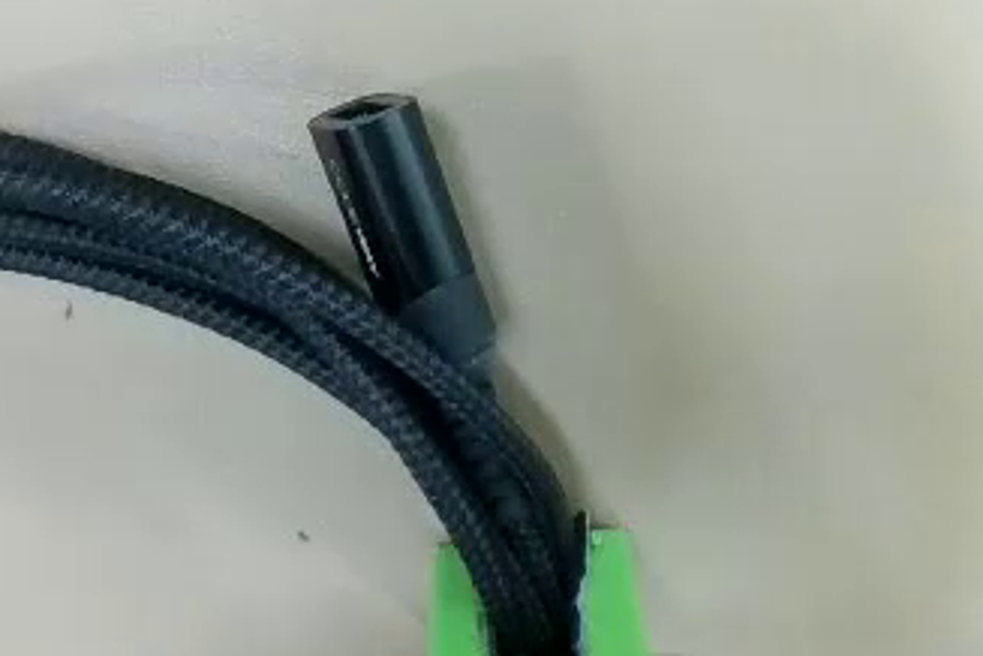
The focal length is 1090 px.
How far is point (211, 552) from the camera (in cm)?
15.7
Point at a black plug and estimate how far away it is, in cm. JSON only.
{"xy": [371, 142], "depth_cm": 12.1}
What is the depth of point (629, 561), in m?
0.139
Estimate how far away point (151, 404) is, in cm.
14.7
